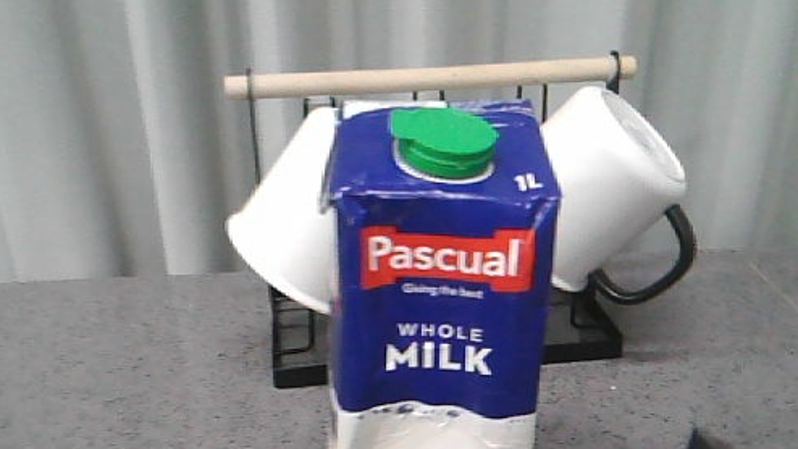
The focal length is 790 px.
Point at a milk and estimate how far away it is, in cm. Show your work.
Position in the image: (445, 255)
Endpoints: (331, 371), (538, 370)
Apparent size = √((538 - 331)² + (371 - 370)²) = 207 px
Physical size ≈ 6.9 cm
Distance = focal length · physical size / apparent size = 790 · 6.9 / 207 = 26.3 cm
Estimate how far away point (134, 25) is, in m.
0.56
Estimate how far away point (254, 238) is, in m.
0.42
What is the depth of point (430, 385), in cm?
26.8
